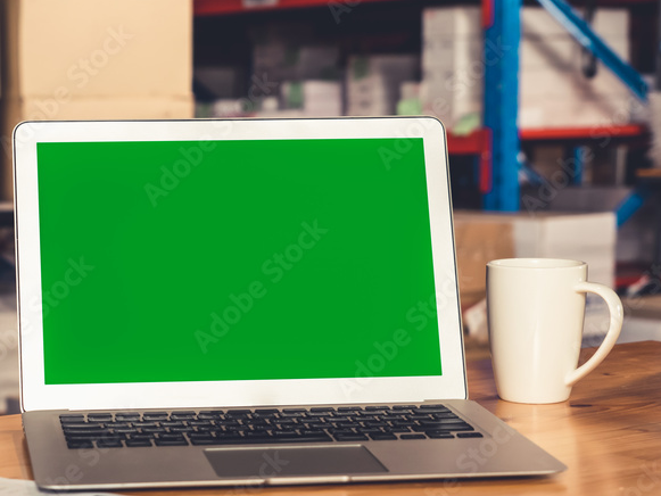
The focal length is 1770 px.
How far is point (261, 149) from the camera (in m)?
1.17
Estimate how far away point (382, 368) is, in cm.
116.0
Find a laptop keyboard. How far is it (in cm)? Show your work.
Pixel: (262, 426)
Endpoints: (64, 429), (467, 422)
Apparent span = sqrt((467 - 64)^2 + (429 - 422)^2) = 403 px
True span: about 25.0 cm
Depth = focal length * true span / apparent span = 1770 * 25.0 / 403 = 109.8 cm
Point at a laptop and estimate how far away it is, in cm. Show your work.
Pixel: (245, 308)
Endpoints: (17, 258), (563, 468)
Apparent span = sqrt((563 - 17)^2 + (468 - 258)^2) = 585 px
True span: about 38.1 cm
Depth = focal length * true span / apparent span = 1770 * 38.1 / 585 = 115.3 cm
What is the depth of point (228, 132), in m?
1.17
